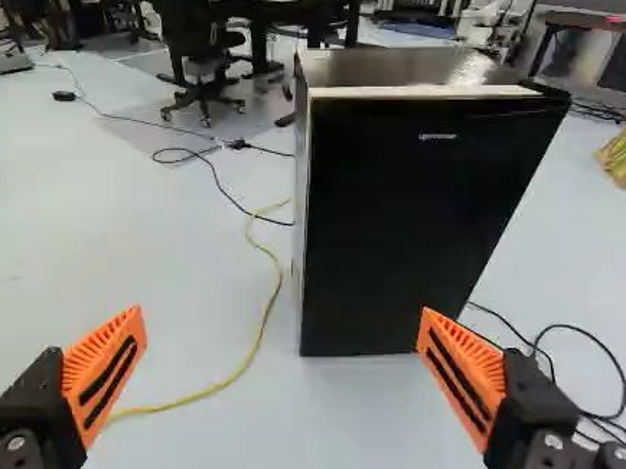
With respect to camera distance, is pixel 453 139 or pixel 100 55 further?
pixel 100 55

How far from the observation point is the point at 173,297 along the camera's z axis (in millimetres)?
1227

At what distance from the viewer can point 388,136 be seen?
0.647m

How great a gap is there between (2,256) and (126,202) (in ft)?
1.847

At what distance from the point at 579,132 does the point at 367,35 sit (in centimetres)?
366.0

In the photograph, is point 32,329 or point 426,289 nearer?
point 426,289

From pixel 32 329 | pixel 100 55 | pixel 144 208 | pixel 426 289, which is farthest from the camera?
pixel 100 55

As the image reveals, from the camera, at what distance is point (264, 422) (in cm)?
91.6

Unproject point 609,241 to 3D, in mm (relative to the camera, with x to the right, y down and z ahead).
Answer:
(1339, 37, 1656)

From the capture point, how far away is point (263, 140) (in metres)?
2.323

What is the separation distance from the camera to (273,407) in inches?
37.36

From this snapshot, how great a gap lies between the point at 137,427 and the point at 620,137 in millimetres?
2861

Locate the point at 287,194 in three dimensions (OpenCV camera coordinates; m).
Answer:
(-0.136, -0.207, 1.818)

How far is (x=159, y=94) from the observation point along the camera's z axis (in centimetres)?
297.7

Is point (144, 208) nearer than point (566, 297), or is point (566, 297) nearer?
point (566, 297)

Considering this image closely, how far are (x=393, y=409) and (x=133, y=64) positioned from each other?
4296mm

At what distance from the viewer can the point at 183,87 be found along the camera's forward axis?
310.5cm

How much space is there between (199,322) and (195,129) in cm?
171.8

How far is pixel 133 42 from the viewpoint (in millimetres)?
4699

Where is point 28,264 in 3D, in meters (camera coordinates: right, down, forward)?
(-1.175, 0.126, 1.306)

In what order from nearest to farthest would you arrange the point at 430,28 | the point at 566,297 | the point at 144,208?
1. the point at 566,297
2. the point at 144,208
3. the point at 430,28

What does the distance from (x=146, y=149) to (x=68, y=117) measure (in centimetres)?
98.2

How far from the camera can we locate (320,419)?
3.071 ft
